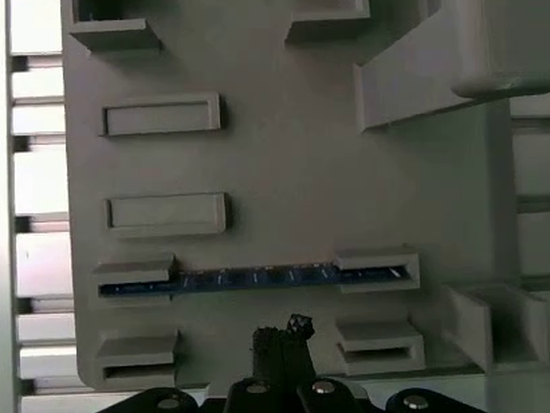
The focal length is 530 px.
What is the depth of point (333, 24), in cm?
23.1
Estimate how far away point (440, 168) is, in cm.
26.1
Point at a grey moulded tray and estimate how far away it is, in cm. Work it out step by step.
Pixel: (246, 196)
Edges: (69, 168), (510, 148)
Span in pixels = sqrt((510 - 69)^2 + (168 - 148)^2) = 441 px
Actual span ≈ 21.6 cm
Depth = focal length * actual span / span in pixels = 530 * 21.6 / 441 = 26.0 cm
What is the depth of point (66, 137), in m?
0.256
